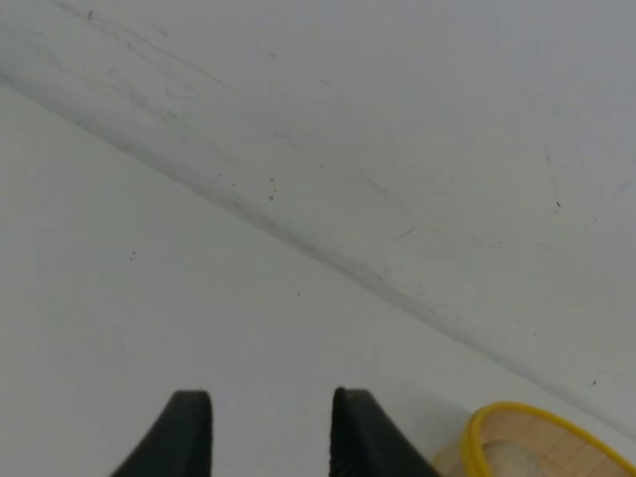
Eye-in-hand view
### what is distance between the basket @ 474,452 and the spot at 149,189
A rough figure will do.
Around 40 centimeters.

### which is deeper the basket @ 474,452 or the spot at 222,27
The spot at 222,27.

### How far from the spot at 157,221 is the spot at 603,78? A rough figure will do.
Around 42 centimeters.

